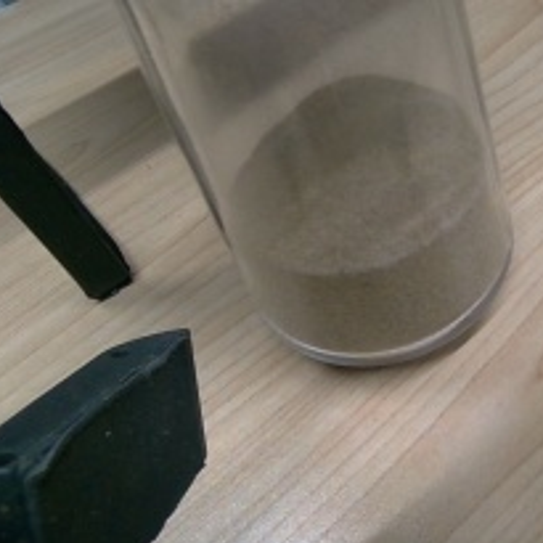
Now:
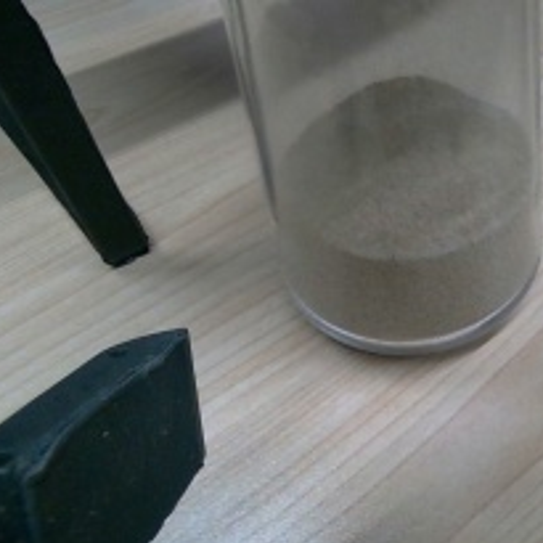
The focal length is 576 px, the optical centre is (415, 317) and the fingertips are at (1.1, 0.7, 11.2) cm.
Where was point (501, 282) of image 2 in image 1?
[465, 282]
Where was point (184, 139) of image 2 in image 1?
[164, 161]
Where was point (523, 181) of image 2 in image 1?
[476, 173]
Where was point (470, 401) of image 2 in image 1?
[449, 407]
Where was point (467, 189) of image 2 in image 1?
[418, 189]
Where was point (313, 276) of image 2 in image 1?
[272, 298]
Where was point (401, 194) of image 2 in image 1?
[349, 204]
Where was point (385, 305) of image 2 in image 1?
[345, 320]
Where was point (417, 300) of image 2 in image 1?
[377, 311]
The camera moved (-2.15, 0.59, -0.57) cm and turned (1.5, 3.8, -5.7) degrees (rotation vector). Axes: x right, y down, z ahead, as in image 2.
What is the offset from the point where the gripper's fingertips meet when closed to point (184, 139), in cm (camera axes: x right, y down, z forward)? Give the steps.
Match in image 1: (164, 161)
Lens distortion: small
With the camera's turn undone = (164, 161) rotated by (-1.5, -3.8, 5.7) degrees = (136, 146)
Parallax in x = 136 - 184 = -48 px
Pixels from centre = 136 - 415 = -279 px
Depth = (focal length * move right - pixels from centre * move ahead) / parallax = (576 * (-2.15) - (-279) * (-0.57)) / (-48) = (-1238.4 - 159.03) / (-48) = -1397.43 / (-48) = 29.1 cm
Right of the camera = (x - centre x) * depth / focal length = (184 - 415) * 29.1 / 576 = -11.7 cm
Down from the camera = (y - centre y) * depth / focal length = (139 - 317) * 29.1 / 576 = -9.0 cm
Offset = (right, down, depth) - fingertips = (-11.7, -9.0, 29.1) - (1.1, 0.7, 11.2) = (-12.8, -9.7, 17.9) cm
Between the fingers? no
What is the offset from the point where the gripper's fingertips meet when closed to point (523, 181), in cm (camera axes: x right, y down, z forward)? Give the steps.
Match in image 1: (476, 173)
Lens distortion: small
With the camera's turn undone = (476, 173) rotated by (-1.5, -3.8, 5.7) degrees = (450, 194)
Parallax in x = 450 - 523 = -73 px
Pixels from centre = 450 - 415 = 35 px
Depth = (focal length * move right - pixels from centre * move ahead) / parallax = (576 * (-2.15) - 35 * (-0.57)) / (-73) = (-1238.4 - (-19.95)) / (-73) = -1218.45 / (-73) = 16.7 cm
Right of the camera = (x - centre x) * depth / focal length = (523 - 415) * 16.7 / 576 = 3.1 cm
Down from the camera = (y - centre y) * depth / focal length = (181 - 317) * 16.7 / 576 = -3.9 cm
Offset = (right, down, depth) - fingertips = (3.1, -3.9, 16.7) - (1.1, 0.7, 11.2) = (2.0, -4.6, 5.5) cm
Between the fingers? no
